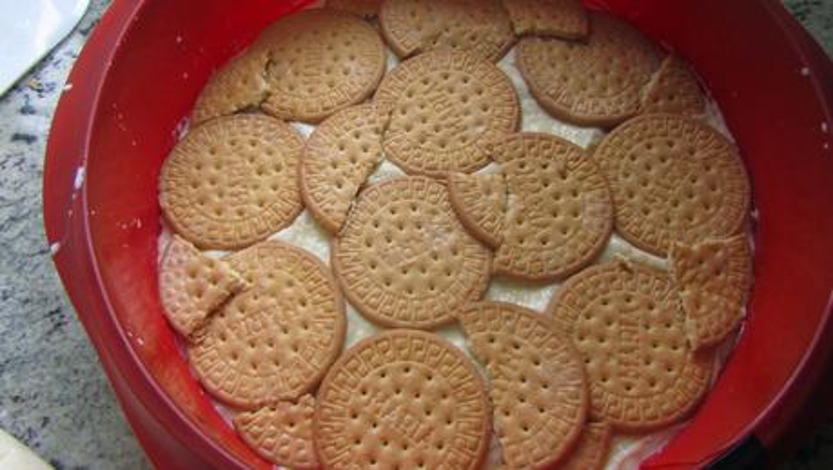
what is distance of the round biscuit at (632, 345) to the camera
No need to be exact. Tell me briefly.
Answer:
The round biscuit at (632, 345) sits 19 inches from the camera.
